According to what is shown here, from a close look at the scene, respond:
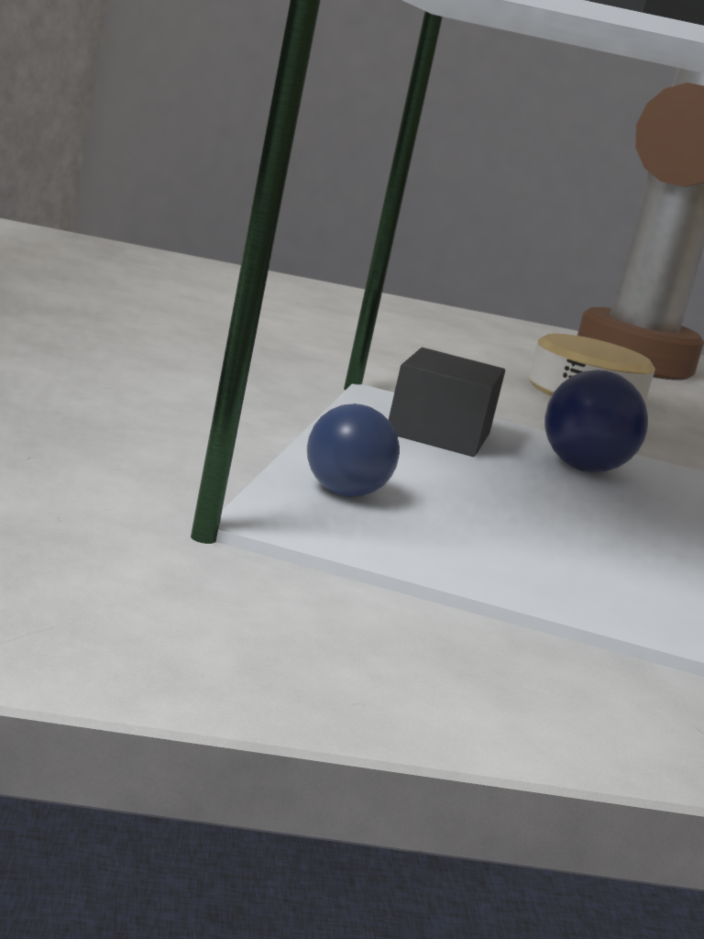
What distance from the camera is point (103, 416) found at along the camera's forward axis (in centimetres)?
68.1

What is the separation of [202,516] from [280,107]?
0.163 m

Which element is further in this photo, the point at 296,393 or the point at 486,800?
the point at 296,393

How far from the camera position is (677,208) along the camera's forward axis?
1069 millimetres

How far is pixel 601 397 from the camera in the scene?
0.723 meters

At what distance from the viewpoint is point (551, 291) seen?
4188 millimetres

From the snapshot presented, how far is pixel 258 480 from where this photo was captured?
0.619m

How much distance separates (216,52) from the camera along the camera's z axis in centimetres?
465.0

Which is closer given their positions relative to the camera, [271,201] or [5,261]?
[271,201]

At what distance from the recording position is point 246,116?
463.3cm

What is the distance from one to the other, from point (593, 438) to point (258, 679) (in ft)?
1.093

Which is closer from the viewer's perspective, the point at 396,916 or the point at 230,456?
the point at 230,456

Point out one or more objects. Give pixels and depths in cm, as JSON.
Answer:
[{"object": "block", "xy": [445, 401], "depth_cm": 72.8}]

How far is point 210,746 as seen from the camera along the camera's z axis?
0.401 meters

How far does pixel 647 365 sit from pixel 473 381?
26.0 centimetres

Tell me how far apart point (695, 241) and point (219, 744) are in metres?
0.793

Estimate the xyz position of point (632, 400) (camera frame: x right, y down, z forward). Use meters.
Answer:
(0.152, -0.037, 0.728)

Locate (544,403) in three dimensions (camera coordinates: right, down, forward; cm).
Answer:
(13.2, -4.5, 92.1)
